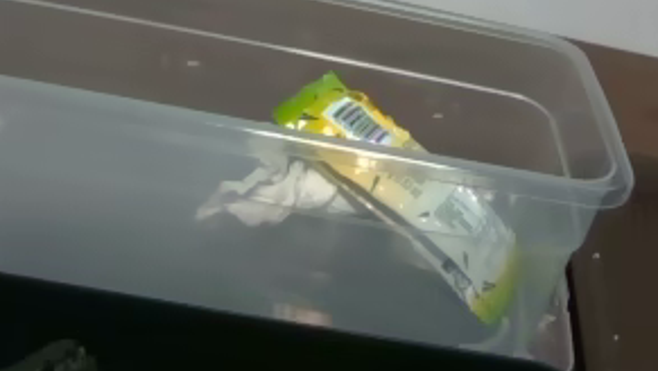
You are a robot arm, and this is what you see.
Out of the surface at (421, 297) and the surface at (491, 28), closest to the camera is the surface at (421, 297).
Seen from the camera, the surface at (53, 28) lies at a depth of 14.9 inches.
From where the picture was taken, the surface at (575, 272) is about 14.0 inches away.
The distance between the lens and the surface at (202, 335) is 10.6 inches.
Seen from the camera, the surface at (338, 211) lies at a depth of 10.3 inches.
